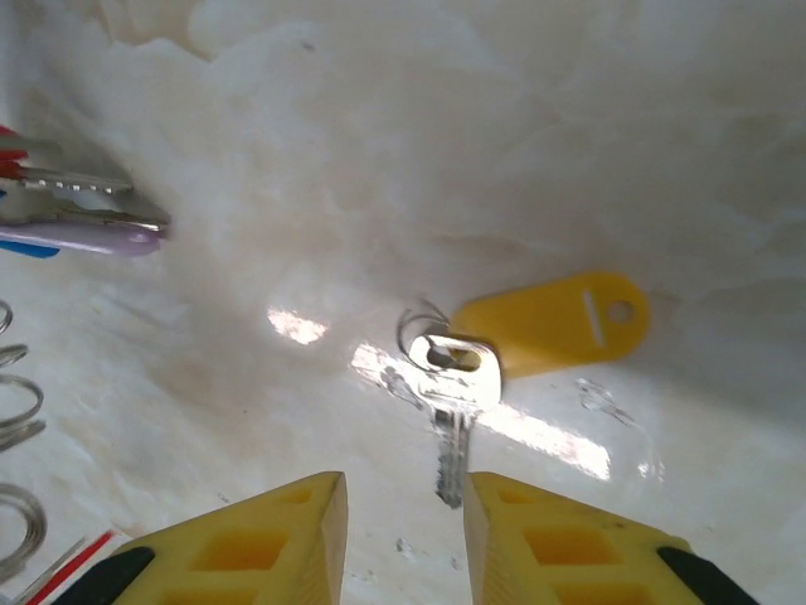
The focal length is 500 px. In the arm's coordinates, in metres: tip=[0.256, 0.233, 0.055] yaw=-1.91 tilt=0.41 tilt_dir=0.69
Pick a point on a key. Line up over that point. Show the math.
Key: at (460, 377)
Spot straight below the gripper: (462, 400)
Gap right in the picture ≈ -0.001 m
Gap up in the picture ≈ 0.007 m
Picture right, in the arm's axes = (cos(yaw), sin(yaw)) = (cos(-1.91), sin(-1.91)) = (-0.333, -0.943)
Picture up, in the arm's axes = (-sin(yaw), cos(yaw)) = (0.943, -0.333)
Move = gap right × picture right + gap up × picture up = -0.001 × (-0.333, -0.943) + 0.007 × (0.943, -0.333) = (0.007, -0.001) m
Target = tip + move = (0.256, 0.233) + (0.007, -0.001) = (0.263, 0.232) m
Length of the move = √(0.007² + (-0.001)²) = 0.007 m
Lined up to begin with (within 0.02 m)? 0.007 < 0.02, so yes
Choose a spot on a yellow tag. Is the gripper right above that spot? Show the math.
Yellow tag: at (586, 318)
Spot straight below the gripper: (462, 400)
Gap right in the picture ≈ 0.029 m
Gap up in the picture ≈ 0.026 m
Picture right, in the arm's axes = (cos(yaw), sin(yaw)) = (cos(-1.91), sin(-1.91)) = (-0.333, -0.943)
Picture up, in the arm's axes = (-sin(yaw), cos(yaw)) = (0.943, -0.333)
Move = gap right × picture right + gap up × picture up = 0.029 × (-0.333, -0.943) + 0.026 × (0.943, -0.333) = (0.015, -0.036) m
Target = tip + move = (0.256, 0.233) + (0.015, -0.036) = (0.271, 0.197) m
Length of the move = √(0.015² + (-0.036)²) = 0.039 m
Lined up (within 0.02 m)? 0.039 ≥ 0.02, so no
